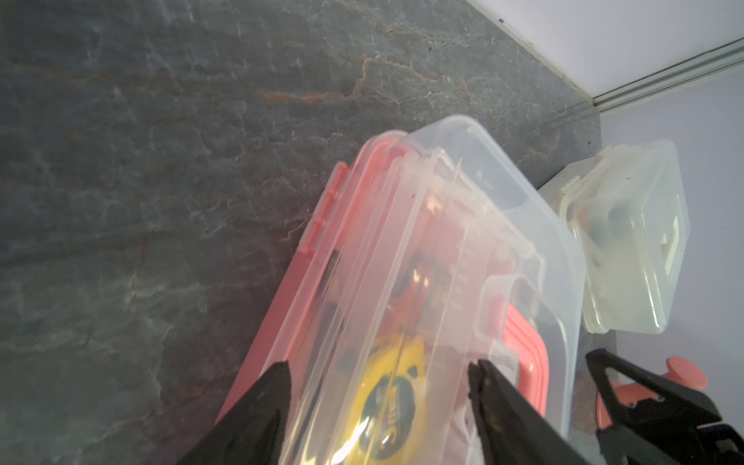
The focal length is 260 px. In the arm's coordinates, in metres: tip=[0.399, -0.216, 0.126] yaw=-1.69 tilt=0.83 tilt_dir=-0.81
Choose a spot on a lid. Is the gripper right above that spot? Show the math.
Lid: at (624, 209)
Spot straight below the gripper: (287, 323)
Offset right in the image ~ 0.275 m
Offset up in the image ~ 0.087 m
Image right, in the arm's axes = (cos(yaw), sin(yaw)) = (cos(-1.69), sin(-1.69)) = (-0.119, -0.993)
Image up, in the arm's axes = (-sin(yaw), cos(yaw)) = (0.993, -0.119)
Move = offset right * image right + offset up * image up = 0.275 * (-0.119, -0.993) + 0.087 * (0.993, -0.119) = (0.054, -0.283) m
New position = tip + move = (0.399, -0.216) + (0.054, -0.283) = (0.453, -0.499) m
Length of the move = sqrt(0.054**2 + (-0.283)**2) = 0.288 m
Lined up (within 0.02 m)? 0.288 >= 0.02, so no
